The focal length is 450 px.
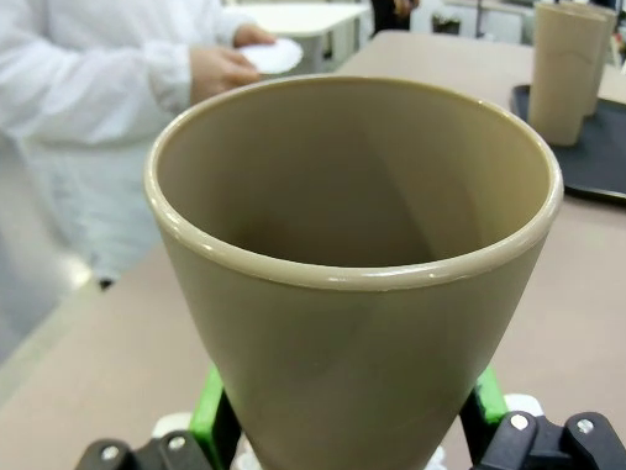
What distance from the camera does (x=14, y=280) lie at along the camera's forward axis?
5.381ft

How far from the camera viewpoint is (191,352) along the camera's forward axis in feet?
0.840

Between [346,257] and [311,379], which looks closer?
[311,379]

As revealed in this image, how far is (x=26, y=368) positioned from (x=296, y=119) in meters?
1.591

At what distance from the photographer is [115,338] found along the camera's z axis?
26.4cm

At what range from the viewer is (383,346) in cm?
6.3

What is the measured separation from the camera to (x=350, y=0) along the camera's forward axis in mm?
3263

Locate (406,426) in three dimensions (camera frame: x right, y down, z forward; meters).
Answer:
(0.019, 0.038, 0.083)

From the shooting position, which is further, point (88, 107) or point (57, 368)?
point (88, 107)

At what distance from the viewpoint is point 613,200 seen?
0.372 meters

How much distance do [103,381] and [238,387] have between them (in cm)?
19.3

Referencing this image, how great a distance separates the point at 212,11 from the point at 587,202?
1.941 ft

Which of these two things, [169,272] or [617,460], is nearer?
[617,460]

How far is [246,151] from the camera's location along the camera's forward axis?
11.0cm

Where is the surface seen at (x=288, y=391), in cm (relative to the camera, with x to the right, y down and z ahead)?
(-0.4, 2.7, 7.5)

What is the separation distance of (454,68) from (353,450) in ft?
2.550

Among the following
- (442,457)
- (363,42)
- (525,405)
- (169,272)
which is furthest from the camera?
(363,42)

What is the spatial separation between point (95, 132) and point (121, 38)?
4.90 inches

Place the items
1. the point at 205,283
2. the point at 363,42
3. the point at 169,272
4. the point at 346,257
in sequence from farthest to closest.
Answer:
the point at 363,42
the point at 169,272
the point at 346,257
the point at 205,283

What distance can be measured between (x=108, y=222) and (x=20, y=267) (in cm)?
151.2

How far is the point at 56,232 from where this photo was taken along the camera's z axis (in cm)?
192.9

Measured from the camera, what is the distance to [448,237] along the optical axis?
118 millimetres

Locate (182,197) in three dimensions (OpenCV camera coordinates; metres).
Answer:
(-0.028, -0.008, 0.093)
